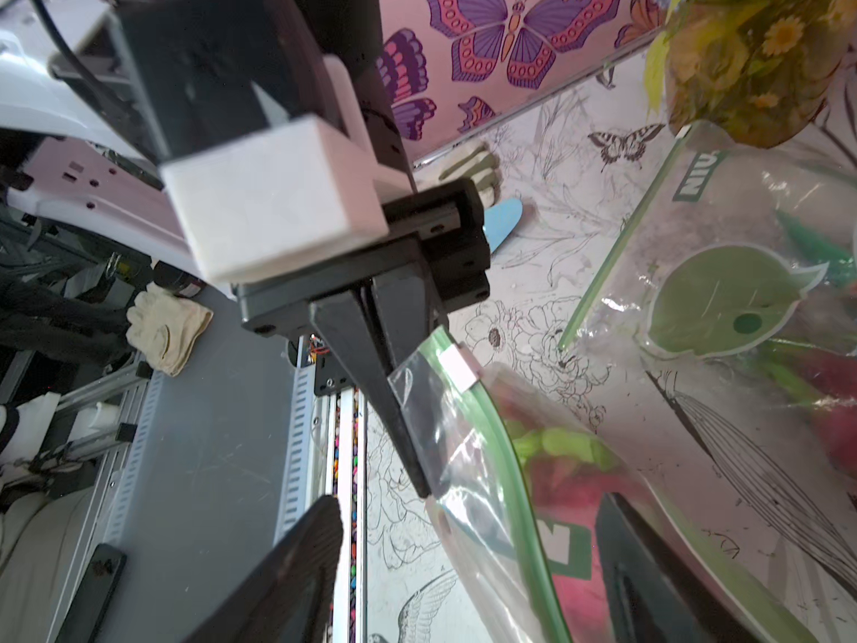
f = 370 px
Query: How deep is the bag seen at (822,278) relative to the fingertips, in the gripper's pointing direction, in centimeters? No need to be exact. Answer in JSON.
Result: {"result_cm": 17}
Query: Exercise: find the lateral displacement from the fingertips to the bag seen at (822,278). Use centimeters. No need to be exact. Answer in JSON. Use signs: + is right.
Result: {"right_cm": 24}
